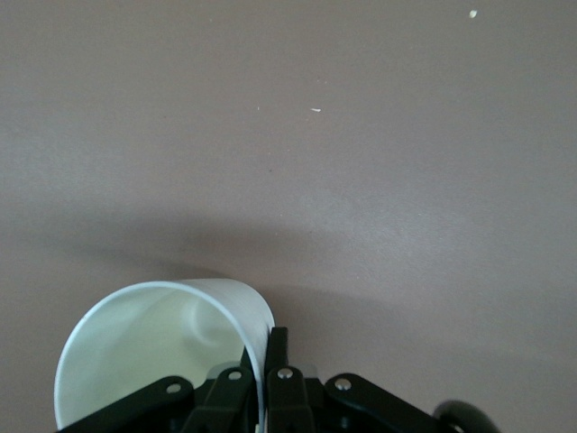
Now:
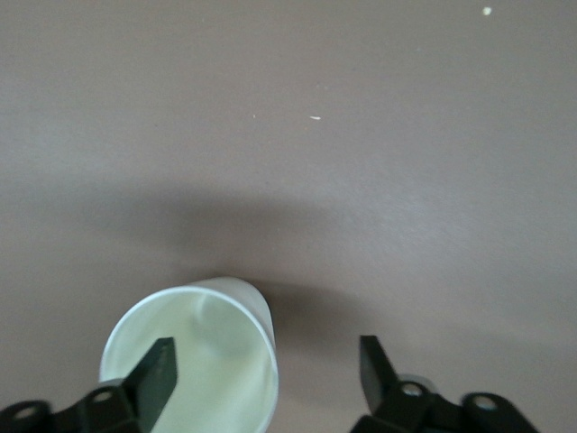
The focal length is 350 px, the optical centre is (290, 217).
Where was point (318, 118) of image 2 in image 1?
[319, 110]
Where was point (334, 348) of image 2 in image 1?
[336, 333]
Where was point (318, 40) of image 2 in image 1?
[318, 38]
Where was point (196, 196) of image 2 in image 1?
[201, 184]
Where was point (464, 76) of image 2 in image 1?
[454, 72]
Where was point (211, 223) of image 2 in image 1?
[215, 210]
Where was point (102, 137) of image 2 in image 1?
[110, 128]
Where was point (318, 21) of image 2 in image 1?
[318, 21]
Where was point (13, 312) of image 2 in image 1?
[15, 300]
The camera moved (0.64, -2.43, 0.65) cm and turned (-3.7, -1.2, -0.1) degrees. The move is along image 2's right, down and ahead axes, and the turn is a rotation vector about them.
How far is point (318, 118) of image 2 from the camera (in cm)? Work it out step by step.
In image 1: (319, 110)
Lens distortion: small
With the camera's turn undone = (319, 110) rotated by (3.7, 1.2, 0.1) degrees = (327, 85)
Shift in y = 85 - 118 = -33 px
Pixels from centre = 85 - 217 = -132 px
Depth = (focal length · move down - pixels from centre · move ahead) / shift = (350 · (-2.43) - (-132) · 0.65) / (-33) = (-850.5 - (-85.8)) / (-33) = -764.7 / (-33) = 23.2 cm
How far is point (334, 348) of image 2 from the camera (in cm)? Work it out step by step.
In image 1: (336, 333)
Lens distortion: small
With the camera's turn undone = (336, 333) rotated by (3.7, 1.2, 0.1) degrees = (342, 309)
Shift in y = 309 - 348 = -39 px
Pixels from centre = 309 - 217 = 92 px
Depth = (focal length · move down - pixels from centre · move ahead) / shift = (350 · (-2.43) - 92 · 0.65) / (-39) = (-850.5 - 59.8) / (-39) = -910.3 / (-39) = 23.3 cm
